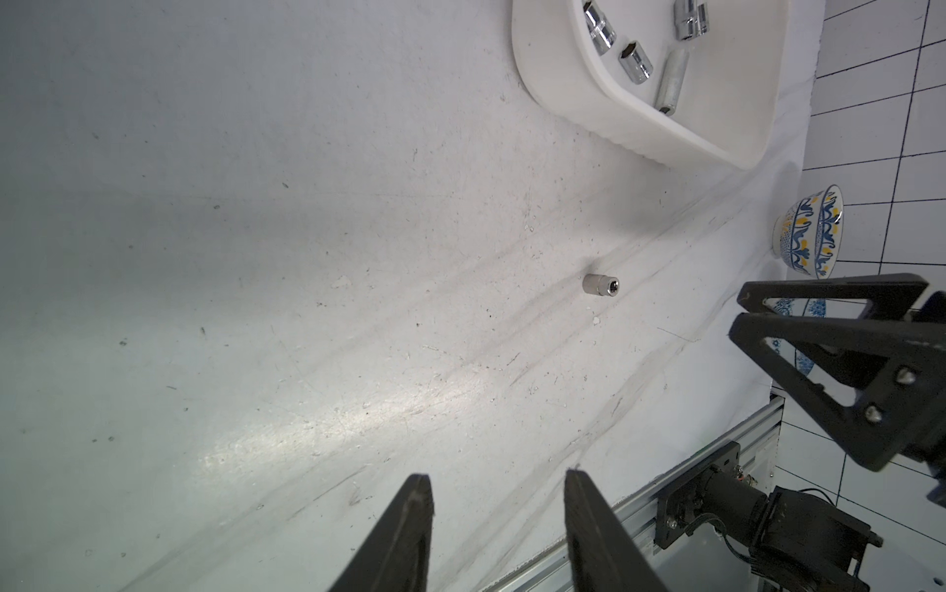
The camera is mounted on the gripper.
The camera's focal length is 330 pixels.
To center on the socket, the arm must translate right.
To be level with the socket, the gripper must still advance 17.7cm.
